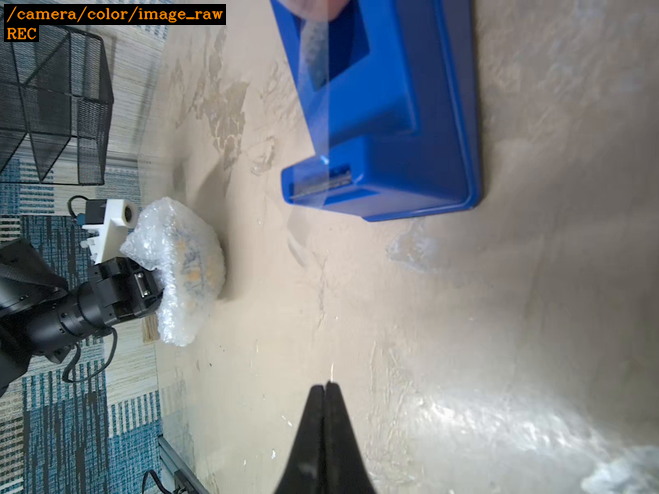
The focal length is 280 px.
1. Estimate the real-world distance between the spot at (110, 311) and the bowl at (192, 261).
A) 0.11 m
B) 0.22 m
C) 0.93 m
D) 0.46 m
A) 0.11 m
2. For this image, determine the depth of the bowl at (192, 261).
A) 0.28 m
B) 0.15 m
A) 0.28 m
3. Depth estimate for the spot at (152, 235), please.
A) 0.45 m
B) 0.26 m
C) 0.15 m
B) 0.26 m
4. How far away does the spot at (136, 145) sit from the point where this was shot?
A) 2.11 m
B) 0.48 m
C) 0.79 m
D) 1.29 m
C) 0.79 m
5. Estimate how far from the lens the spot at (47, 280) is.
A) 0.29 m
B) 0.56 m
A) 0.29 m
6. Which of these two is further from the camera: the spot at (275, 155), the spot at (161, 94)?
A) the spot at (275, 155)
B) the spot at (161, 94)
B) the spot at (161, 94)
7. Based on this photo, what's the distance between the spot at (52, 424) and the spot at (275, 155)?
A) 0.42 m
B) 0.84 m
B) 0.84 m
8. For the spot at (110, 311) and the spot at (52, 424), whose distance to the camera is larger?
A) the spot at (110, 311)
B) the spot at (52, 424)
B) the spot at (52, 424)
